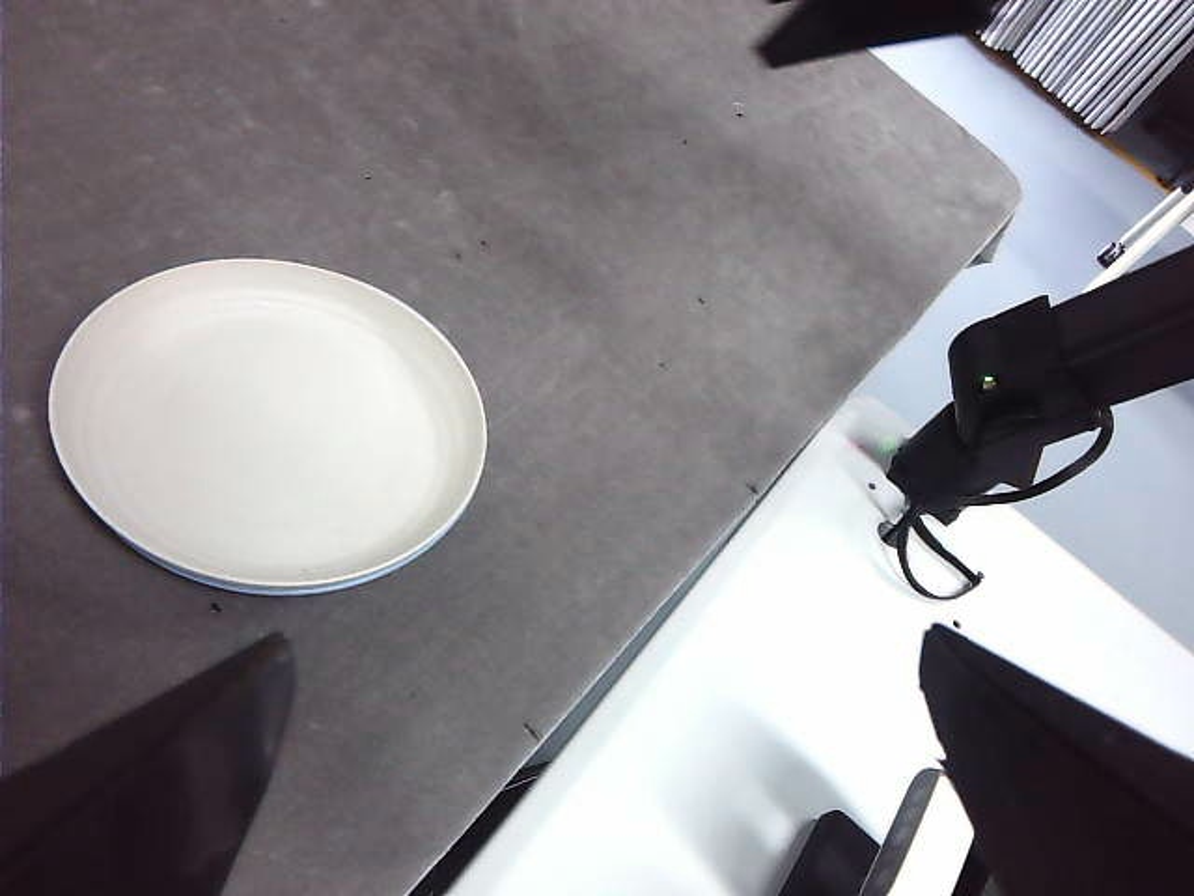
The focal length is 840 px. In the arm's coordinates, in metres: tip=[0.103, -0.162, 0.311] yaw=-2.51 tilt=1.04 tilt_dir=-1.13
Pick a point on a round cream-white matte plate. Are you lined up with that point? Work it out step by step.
Round cream-white matte plate: pixel (271, 428)
Spot straight below the gripper: below the image
Offset right in the image ≈ -0.100 m
Offset up in the image ≈ 0.234 m
Image right, in the arm's axes = (cos(yaw), sin(yaw)) = (cos(-2.51), sin(-2.51)) = (-0.807, -0.590)
Image up, in the arm's axes = (-sin(yaw), cos(yaw)) = (0.590, -0.807)
Move = offset right × image right + offset up × image up = -0.100 × (-0.807, -0.590) + 0.234 × (0.590, -0.807) = (0.219, -0.130) m
New position = tip + move = (0.103, -0.162) + (0.219, -0.130) = (0.322, -0.292) m
Length of the move = √(0.219² + (-0.130)²) = 0.255 m
Lined up (within 0.02 m)? 0.255 ≥ 0.02, so no
